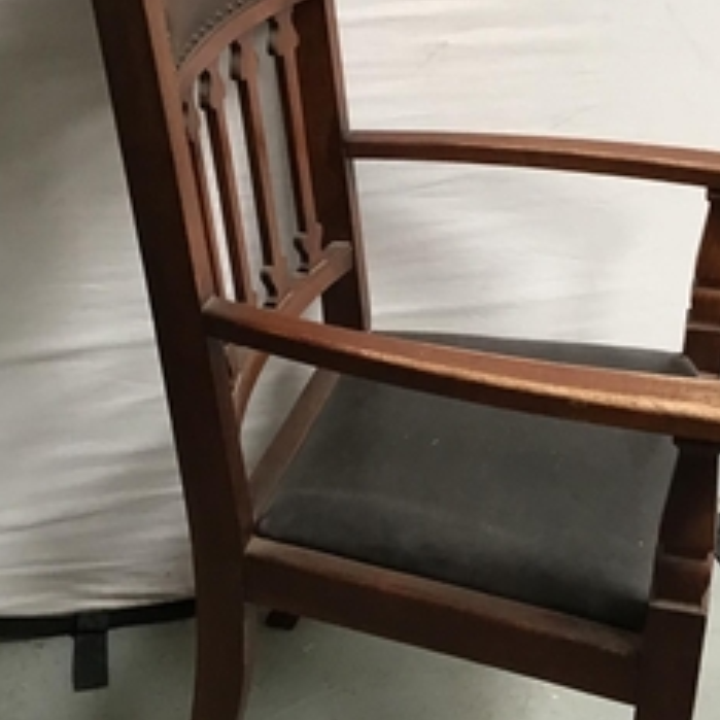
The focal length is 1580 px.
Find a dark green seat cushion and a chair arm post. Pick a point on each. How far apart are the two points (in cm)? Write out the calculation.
Dark green seat cushion: at (486, 489), depth ≈ 169.8 cm
Chair arm post: at (678, 601), depth ≈ 153.3 cm
Offset in the image plane ≈ 20.5 cm
Depth offset = 169.8 - 153.3 = 16.5 cm
Total distance = sqrt(offset in the image plane^2 + depth offset^2) = sqrt(20.5^2 + 16.5^2) = 26.3 cm
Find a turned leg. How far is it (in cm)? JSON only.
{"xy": [665, 715], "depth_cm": 157.9}
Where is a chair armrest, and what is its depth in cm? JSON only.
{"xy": [508, 381], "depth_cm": 146.2}
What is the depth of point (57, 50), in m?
1.892
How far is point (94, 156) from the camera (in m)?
1.968
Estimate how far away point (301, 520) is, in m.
1.687
